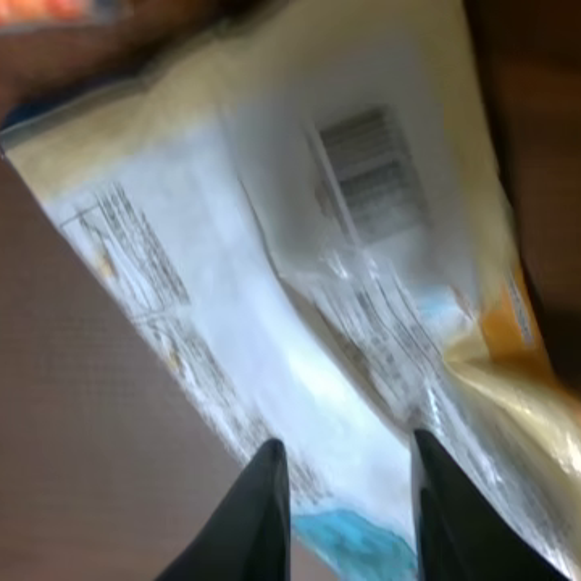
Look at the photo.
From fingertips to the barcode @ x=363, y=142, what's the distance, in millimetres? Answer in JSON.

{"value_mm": 85}

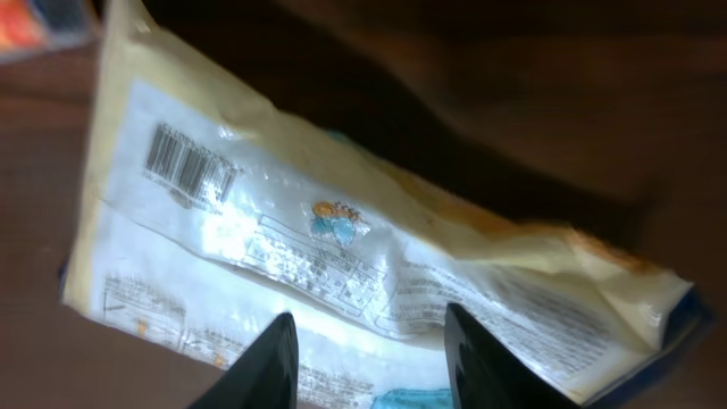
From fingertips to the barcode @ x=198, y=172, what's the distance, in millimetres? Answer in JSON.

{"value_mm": 85}

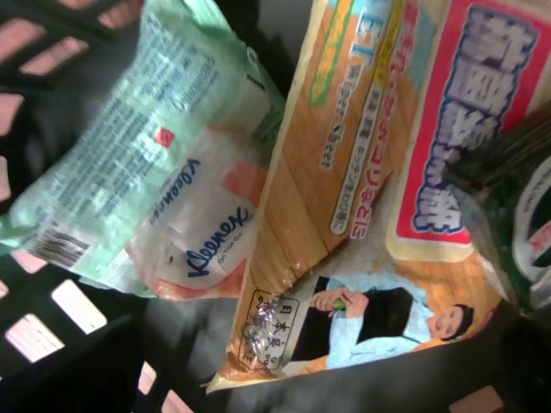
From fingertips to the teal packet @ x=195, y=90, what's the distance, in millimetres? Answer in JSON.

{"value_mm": 84}

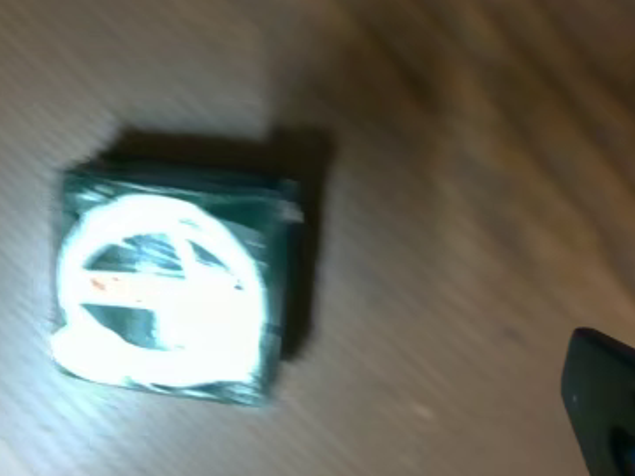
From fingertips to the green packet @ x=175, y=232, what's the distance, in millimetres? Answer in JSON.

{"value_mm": 62}

